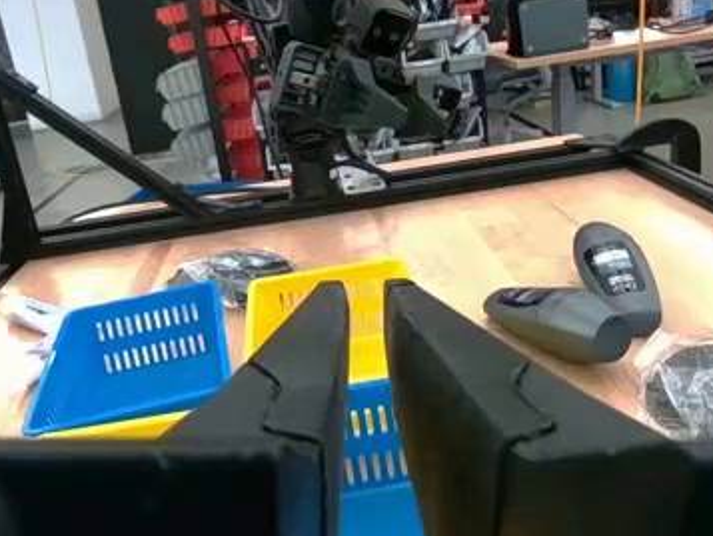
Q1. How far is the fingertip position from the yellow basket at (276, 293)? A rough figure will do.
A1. 38 centimeters

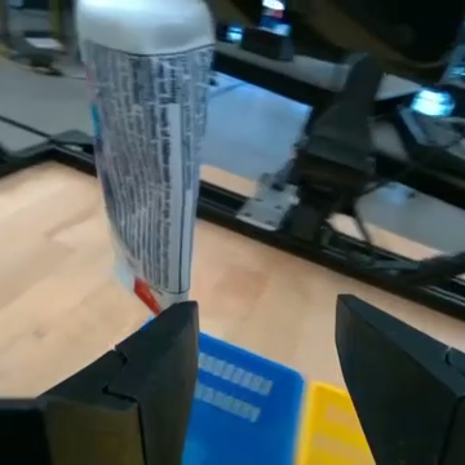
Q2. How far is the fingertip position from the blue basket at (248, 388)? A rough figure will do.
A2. 20 centimeters

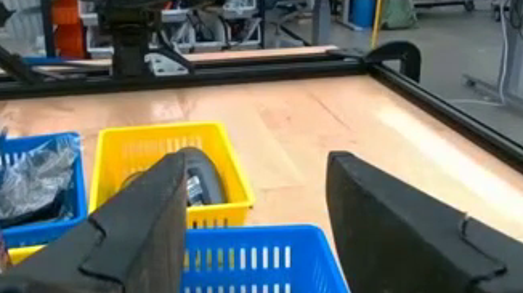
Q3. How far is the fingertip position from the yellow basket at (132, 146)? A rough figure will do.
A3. 38 centimeters

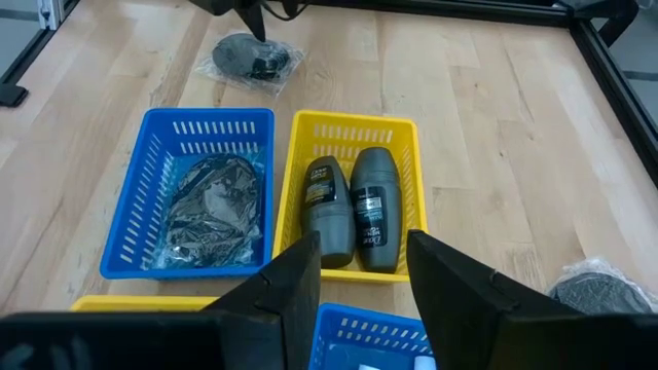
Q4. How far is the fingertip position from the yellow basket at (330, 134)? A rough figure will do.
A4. 22 centimeters

